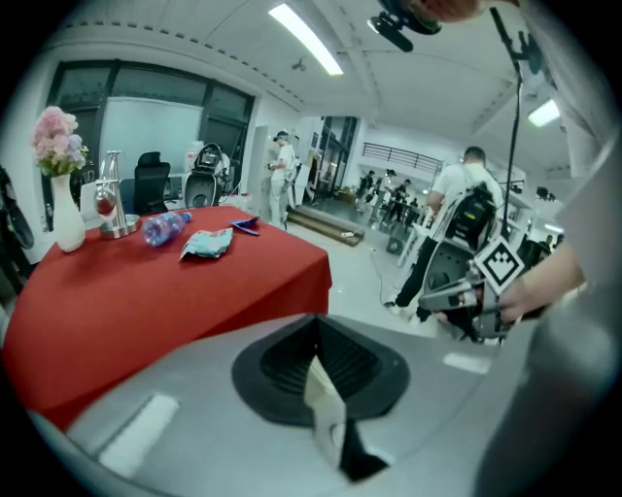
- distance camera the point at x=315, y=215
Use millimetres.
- 3338 mm
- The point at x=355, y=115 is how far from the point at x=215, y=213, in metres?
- 3.54 m
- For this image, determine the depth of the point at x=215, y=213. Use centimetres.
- 55 cm
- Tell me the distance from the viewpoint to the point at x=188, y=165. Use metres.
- 1.52 m
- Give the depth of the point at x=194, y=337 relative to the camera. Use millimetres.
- 134 mm
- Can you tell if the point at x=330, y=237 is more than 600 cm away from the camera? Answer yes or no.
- no
